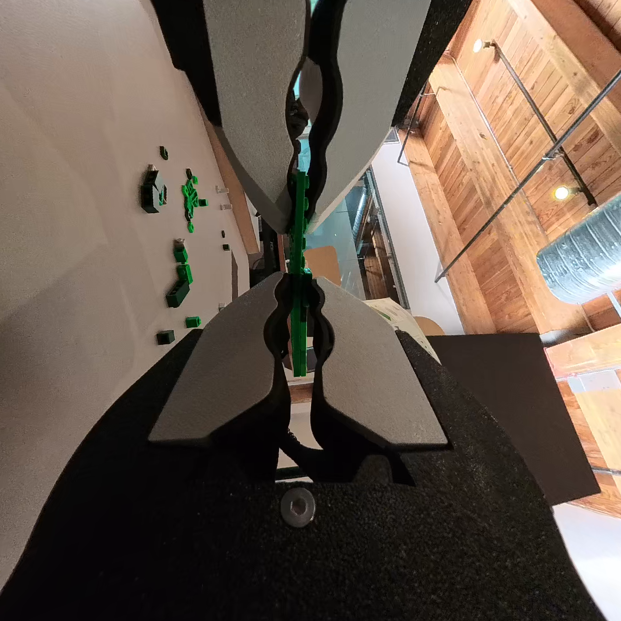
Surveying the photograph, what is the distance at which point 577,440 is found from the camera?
0.562 meters

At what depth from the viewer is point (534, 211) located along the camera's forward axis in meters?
3.245

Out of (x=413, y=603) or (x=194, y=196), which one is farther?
(x=194, y=196)

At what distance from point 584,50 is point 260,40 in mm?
3588

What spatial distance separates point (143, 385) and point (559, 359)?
3216 mm

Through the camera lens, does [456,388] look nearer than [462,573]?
No

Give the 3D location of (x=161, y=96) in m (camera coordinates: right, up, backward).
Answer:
(-0.131, 0.187, -0.249)

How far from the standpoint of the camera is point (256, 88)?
0.086 m

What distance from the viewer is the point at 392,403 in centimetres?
7.3

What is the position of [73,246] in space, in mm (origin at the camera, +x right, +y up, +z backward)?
(-107, 29, -129)

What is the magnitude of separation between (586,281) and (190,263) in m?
2.482

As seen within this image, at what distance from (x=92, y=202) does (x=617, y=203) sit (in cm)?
243.6

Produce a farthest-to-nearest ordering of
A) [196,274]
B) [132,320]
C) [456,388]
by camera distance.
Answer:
[196,274] > [132,320] > [456,388]

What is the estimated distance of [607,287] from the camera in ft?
6.215

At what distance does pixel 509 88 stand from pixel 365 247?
8.232 ft

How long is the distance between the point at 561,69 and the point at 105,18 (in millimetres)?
3492

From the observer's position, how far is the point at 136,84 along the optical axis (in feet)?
0.668

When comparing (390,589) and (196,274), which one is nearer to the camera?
(390,589)

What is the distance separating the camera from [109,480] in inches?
2.20

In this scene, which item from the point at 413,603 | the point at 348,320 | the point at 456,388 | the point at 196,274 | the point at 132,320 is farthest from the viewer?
the point at 196,274

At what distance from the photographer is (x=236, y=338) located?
90 millimetres

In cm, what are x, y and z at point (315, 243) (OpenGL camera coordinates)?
(6.6, 110.6, -481.6)

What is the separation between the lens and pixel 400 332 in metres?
0.096
